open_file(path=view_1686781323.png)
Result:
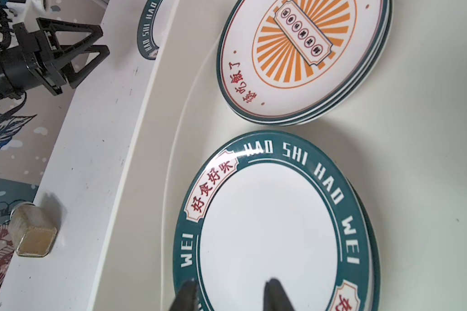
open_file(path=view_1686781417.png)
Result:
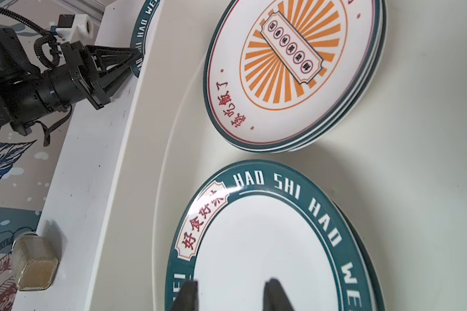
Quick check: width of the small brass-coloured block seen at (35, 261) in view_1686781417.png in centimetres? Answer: 7.9
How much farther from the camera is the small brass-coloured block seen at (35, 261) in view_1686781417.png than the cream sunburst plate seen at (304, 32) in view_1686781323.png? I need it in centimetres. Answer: 18.8
